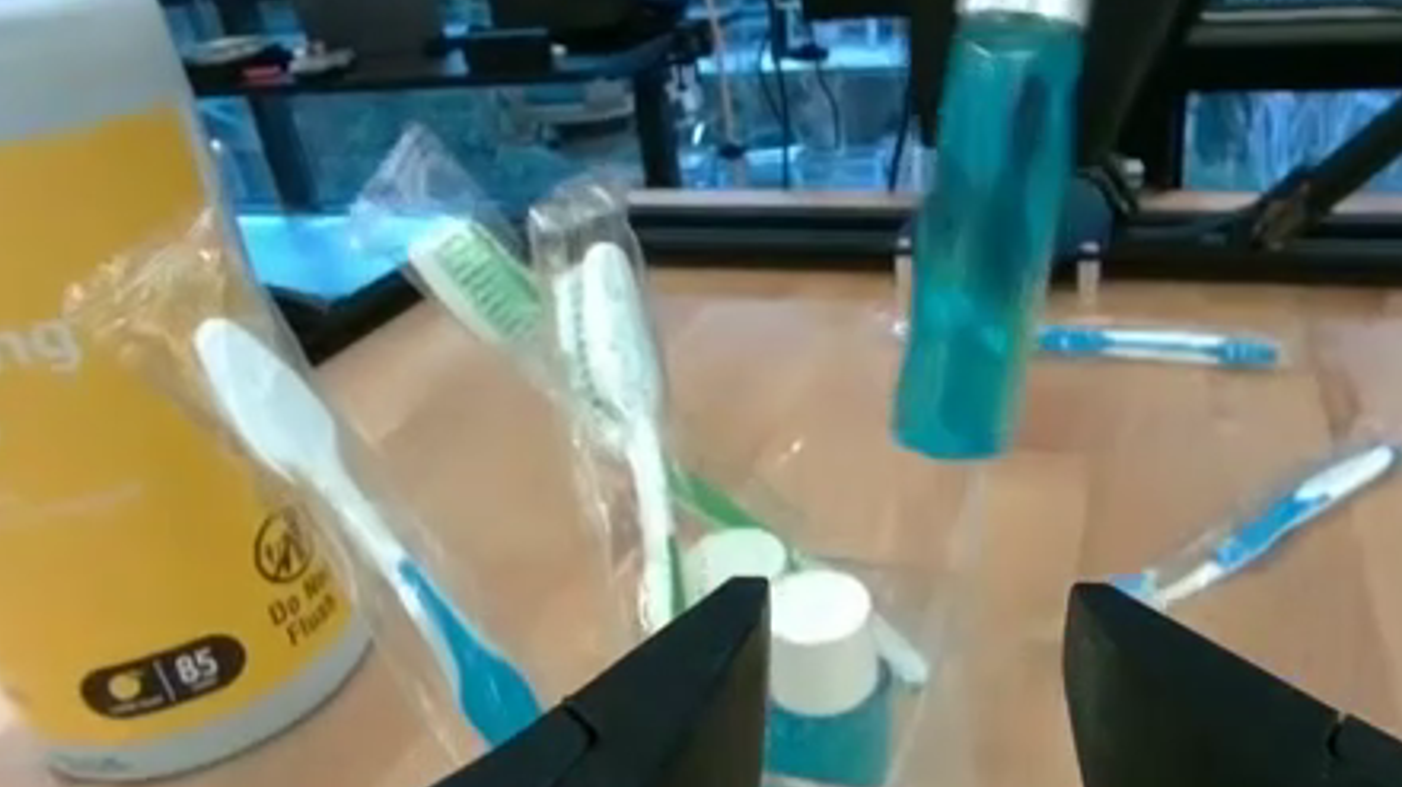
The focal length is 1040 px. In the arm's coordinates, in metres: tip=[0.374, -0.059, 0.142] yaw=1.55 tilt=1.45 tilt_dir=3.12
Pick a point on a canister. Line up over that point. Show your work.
Canister: at (62, 374)
Where the gripper would land: below the picture
Error right in the picture ~ -0.198 m
Error up in the picture ~ 0.145 m
Picture right, in the arm's axes = (cos(yaw), sin(yaw)) = (cos(1.55), sin(1.55)) = (0.021, 1.000)
Picture up, in the arm's axes = (-sin(yaw), cos(yaw)) = (-1.000, 0.021)
Move = error right * picture right + error up * picture up = -0.198 * (0.021, 1.000) + 0.145 * (-1.000, 0.021) = (-0.149, -0.195) m
Target = tip + move = (0.374, -0.059) + (-0.149, -0.195) = (0.225, -0.254) m
Length of the move = sqrt((-0.149)**2 + (-0.195)**2) = 0.245 m
Lined up already (within 0.02 m)? 0.245 >= 0.02, so no
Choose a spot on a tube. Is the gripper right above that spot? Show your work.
Tube: at (992, 180)
Where the gripper would land: below the picture
Error right in the picture ~ 0.018 m
Error up in the picture ~ 0.073 m
Picture right, in the arm's axes = (cos(yaw), sin(yaw)) = (cos(1.55), sin(1.55)) = (0.021, 1.000)
Picture up, in the arm's axes = (-sin(yaw), cos(yaw)) = (-1.000, 0.021)
Move = error right * picture right + error up * picture up = 0.018 * (0.021, 1.000) + 0.073 * (-1.000, 0.021) = (-0.073, 0.020) m
Target = tip + move = (0.374, -0.059) + (-0.073, 0.020) = (0.301, -0.039) m
Length of the move = sqrt((-0.073)**2 + 0.020**2) = 0.076 m
Lined up (within 0.02 m)? 0.076 >= 0.02, so no
